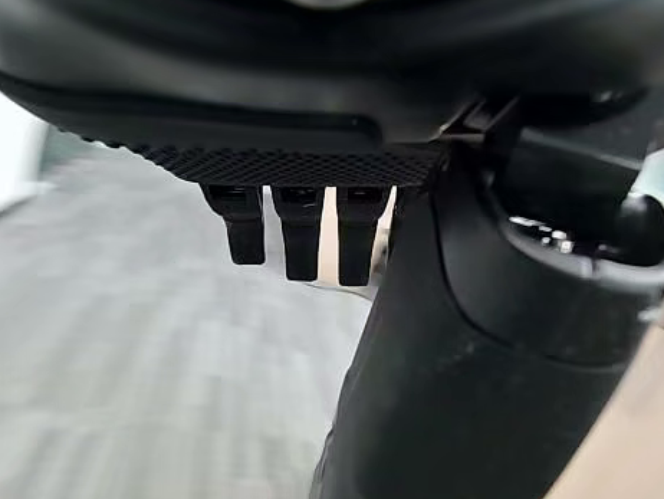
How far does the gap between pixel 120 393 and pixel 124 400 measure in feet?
0.088

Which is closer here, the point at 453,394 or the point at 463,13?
the point at 463,13

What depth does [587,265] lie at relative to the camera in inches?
2.26

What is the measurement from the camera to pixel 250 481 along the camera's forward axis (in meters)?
0.918

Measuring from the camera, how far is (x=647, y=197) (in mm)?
63

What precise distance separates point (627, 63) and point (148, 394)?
1165 millimetres

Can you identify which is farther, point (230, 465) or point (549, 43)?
point (230, 465)

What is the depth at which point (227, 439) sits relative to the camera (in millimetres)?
1005

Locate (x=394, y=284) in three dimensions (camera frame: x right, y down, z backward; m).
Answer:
(0.011, 0.006, -0.078)

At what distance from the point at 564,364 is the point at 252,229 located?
11.2cm

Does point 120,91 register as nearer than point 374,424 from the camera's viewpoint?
Yes

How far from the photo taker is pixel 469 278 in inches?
2.55

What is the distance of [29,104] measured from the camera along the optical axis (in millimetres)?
60

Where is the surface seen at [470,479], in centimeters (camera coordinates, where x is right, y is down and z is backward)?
(2.4, 4.0, -7.6)

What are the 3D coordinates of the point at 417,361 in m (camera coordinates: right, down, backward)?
(0.014, 0.019, -0.073)

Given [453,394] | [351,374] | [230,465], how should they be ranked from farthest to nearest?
[230,465] > [351,374] > [453,394]

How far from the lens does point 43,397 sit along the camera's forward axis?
93.4 cm

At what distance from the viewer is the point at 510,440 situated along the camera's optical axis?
2.72 inches

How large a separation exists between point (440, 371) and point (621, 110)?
4.4 centimetres

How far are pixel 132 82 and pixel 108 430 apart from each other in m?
1.044

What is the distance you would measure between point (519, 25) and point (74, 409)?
111.4cm

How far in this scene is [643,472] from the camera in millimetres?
469

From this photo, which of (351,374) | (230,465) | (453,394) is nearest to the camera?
(453,394)
